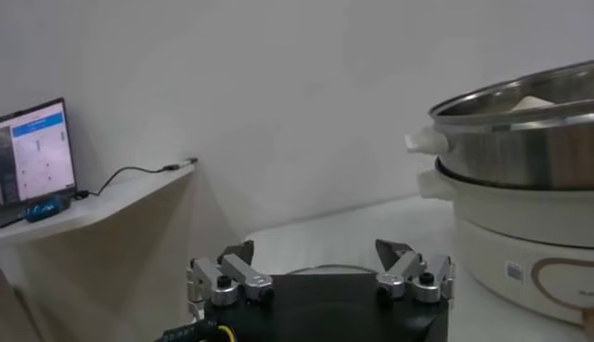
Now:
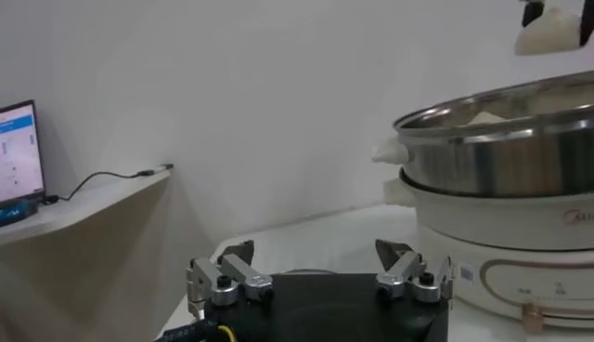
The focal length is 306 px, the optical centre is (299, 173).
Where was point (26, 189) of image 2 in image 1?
[59, 184]
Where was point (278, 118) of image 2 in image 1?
[303, 109]
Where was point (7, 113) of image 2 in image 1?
[40, 111]
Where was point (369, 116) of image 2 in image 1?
[398, 105]
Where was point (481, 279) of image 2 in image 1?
[533, 279]
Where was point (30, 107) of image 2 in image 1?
[60, 105]
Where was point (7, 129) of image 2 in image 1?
[40, 127]
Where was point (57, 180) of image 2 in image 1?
[87, 176]
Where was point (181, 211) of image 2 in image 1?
[206, 205]
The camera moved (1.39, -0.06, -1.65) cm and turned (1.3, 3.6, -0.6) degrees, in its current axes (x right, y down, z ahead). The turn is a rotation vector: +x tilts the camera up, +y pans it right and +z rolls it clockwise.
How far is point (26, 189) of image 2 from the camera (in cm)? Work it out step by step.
Same point in image 1: (59, 184)
Lens distortion: small
With the camera's turn undone = (59, 184) rotated by (-1.3, -3.6, 0.6) degrees = (26, 189)
Shift in x = 26 - 26 = 0 px, too small to triangulate
Depth by eye: about 71.3 cm
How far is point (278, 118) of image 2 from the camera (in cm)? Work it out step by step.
Same point in image 1: (303, 109)
Lens distortion: small
With the camera's turn undone = (303, 109) rotated by (-1.3, -3.6, 0.6) degrees = (284, 116)
Shift in x = 284 - 278 = 6 px, too small to triangulate
Depth by eye: about 71.3 cm
